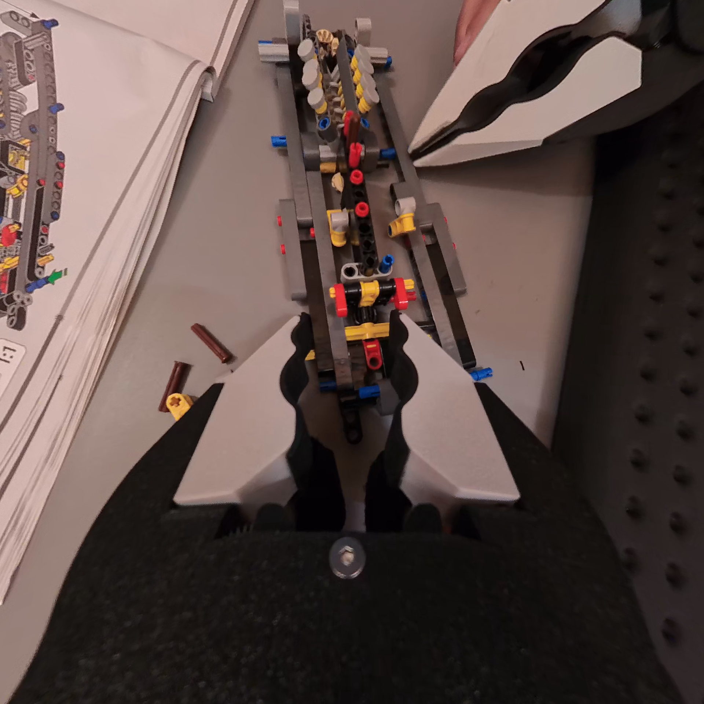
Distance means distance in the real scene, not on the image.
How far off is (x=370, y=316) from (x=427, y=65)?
0.181m

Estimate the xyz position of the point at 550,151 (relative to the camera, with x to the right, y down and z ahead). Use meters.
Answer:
(0.129, -0.131, 0.193)

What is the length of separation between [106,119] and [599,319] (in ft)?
0.896

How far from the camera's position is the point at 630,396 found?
0.475 feet

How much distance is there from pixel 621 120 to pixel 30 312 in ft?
0.958

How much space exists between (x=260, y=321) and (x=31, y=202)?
0.119 meters

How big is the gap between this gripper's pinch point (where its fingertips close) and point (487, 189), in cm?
12.3

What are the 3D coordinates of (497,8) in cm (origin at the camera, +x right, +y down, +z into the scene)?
(6.3, -14.8, 12.7)

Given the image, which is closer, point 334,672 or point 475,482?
point 334,672

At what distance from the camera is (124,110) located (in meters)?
0.148

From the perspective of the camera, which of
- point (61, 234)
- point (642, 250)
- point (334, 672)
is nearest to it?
point (334, 672)

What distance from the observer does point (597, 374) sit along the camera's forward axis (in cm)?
15.0

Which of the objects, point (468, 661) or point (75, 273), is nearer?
point (468, 661)

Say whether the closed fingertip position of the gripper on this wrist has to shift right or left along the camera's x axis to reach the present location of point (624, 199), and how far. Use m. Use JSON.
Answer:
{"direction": "right", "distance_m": 0.159}

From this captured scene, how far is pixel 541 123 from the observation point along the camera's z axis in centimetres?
14.7

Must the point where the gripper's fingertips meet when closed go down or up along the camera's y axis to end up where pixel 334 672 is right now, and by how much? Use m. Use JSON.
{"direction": "down", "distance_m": 0.056}

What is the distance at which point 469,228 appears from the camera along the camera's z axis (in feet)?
0.575

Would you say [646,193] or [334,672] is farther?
[646,193]

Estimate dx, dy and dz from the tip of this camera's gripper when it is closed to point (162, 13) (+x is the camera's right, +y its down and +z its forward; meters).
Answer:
(-0.109, -0.181, 0.017)

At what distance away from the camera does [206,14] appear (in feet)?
0.570

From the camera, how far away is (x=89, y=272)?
0.455ft

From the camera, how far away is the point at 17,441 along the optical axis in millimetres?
126

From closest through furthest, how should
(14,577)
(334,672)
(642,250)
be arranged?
(334,672), (14,577), (642,250)

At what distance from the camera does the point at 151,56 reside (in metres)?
0.152

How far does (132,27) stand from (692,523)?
0.383 metres

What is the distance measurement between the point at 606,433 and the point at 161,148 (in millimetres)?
258

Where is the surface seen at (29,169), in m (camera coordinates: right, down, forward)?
(-0.154, -0.087, 0.141)
